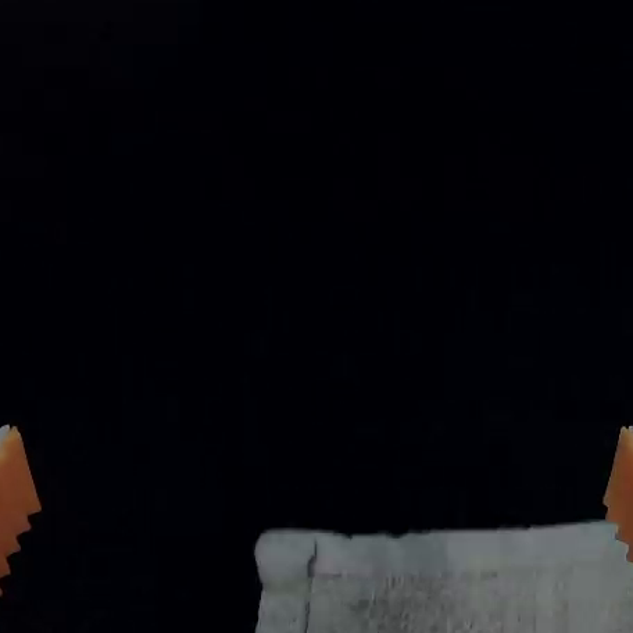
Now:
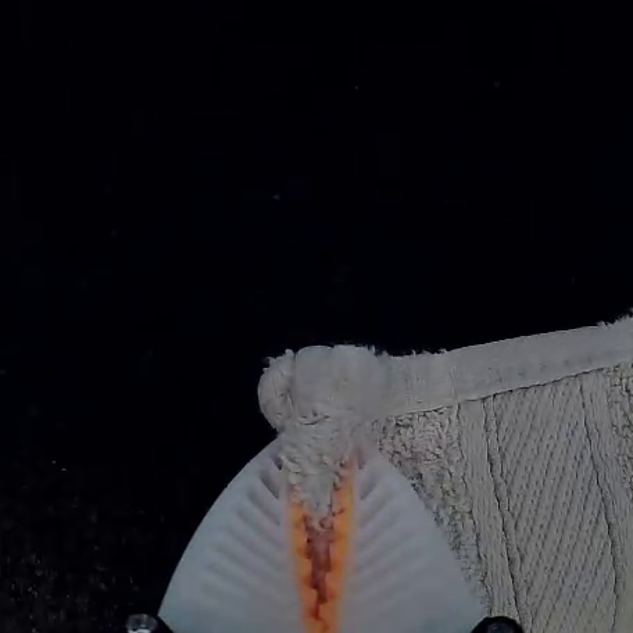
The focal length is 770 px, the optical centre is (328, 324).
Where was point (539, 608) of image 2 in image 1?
out of view
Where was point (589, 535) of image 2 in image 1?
out of view
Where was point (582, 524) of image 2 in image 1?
out of view
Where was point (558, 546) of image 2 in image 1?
out of view
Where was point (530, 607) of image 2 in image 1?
out of view
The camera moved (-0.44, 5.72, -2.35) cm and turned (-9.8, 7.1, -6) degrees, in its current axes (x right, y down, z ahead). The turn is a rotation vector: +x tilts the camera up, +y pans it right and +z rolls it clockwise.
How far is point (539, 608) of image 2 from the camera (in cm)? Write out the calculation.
Same point in image 1: out of view, so can't triangulate
Depth ≈ 14.3 cm
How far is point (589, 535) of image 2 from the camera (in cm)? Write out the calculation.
Same point in image 1: out of view, so can't triangulate
Depth ≈ 14.7 cm
